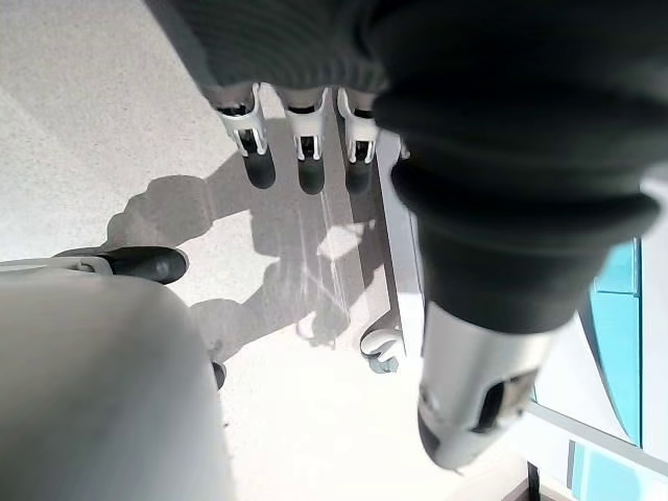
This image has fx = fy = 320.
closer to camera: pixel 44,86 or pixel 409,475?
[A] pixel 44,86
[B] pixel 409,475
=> [A] pixel 44,86
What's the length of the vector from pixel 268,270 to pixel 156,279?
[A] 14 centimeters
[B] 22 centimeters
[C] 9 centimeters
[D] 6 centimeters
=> [B] 22 centimeters
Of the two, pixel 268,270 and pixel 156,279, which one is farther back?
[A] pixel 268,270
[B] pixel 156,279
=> [A] pixel 268,270
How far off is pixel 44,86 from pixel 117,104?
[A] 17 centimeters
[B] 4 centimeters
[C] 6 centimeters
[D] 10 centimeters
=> [D] 10 centimeters
